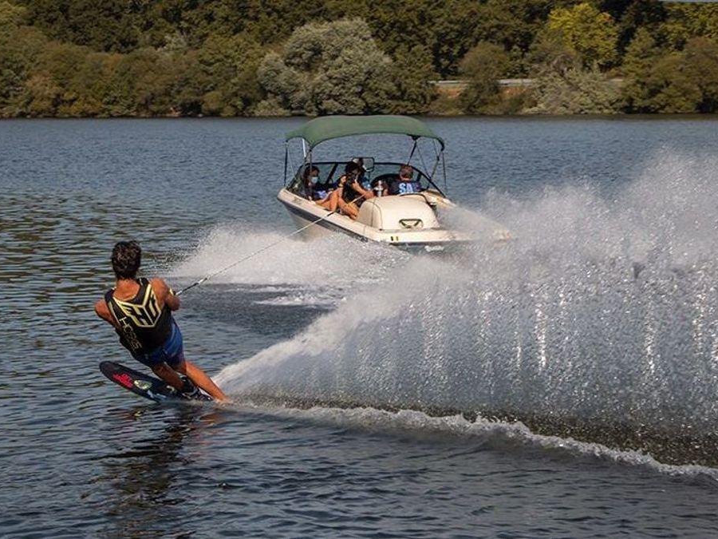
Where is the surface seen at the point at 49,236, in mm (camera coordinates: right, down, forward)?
(-6657, -703, 31751)

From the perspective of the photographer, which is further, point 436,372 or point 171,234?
point 171,234

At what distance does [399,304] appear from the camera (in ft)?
47.9

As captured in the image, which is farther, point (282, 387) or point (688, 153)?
point (688, 153)

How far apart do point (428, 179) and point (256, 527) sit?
15393 millimetres

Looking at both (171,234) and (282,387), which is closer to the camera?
(282,387)

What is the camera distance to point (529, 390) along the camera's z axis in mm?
13346

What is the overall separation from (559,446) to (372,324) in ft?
9.38

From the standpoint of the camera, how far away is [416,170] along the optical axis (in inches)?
1011

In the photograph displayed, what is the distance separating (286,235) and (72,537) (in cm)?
1691

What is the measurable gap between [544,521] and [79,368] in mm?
7612

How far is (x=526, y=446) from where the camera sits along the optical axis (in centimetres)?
1261

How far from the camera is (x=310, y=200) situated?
85.4 feet

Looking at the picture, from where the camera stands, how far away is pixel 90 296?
73.4 feet

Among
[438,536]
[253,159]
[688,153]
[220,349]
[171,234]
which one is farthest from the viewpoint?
[253,159]

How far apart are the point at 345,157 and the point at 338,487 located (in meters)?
48.4

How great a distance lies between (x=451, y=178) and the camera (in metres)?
49.4

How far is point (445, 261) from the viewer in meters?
20.2

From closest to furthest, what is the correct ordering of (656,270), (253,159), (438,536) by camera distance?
1. (438,536)
2. (656,270)
3. (253,159)

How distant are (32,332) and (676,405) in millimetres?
9767

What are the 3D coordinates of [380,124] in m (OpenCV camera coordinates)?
(0.42, -2.77, 28.06)

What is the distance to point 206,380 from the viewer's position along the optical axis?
1455 cm

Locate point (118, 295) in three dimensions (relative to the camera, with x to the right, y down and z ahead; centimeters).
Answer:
(-222, 24, 1365)
